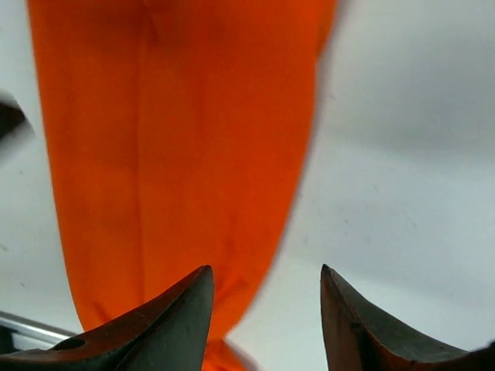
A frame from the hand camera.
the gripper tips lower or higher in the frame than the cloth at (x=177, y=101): lower
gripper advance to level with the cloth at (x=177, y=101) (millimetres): 130
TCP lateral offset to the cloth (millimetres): left 59
